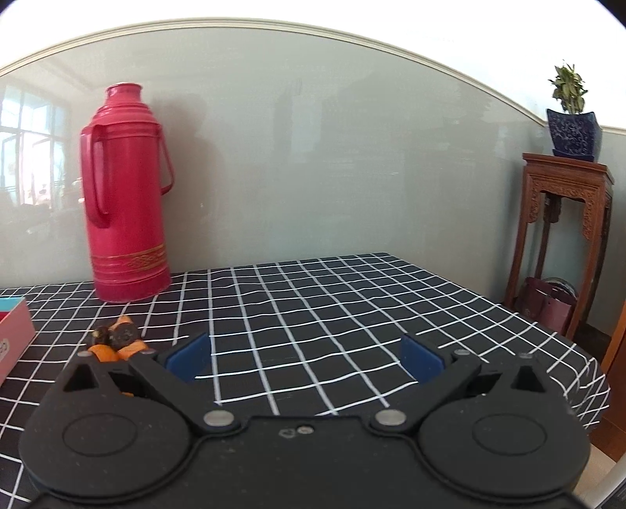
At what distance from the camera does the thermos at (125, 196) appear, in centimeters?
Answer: 36.1 centimeters
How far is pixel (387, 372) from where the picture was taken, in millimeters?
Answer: 262 millimeters
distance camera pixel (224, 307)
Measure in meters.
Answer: 0.399 meters
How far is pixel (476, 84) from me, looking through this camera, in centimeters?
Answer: 66.7 centimeters
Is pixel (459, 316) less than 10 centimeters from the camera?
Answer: no
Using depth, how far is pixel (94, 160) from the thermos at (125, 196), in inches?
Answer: 3.0 inches
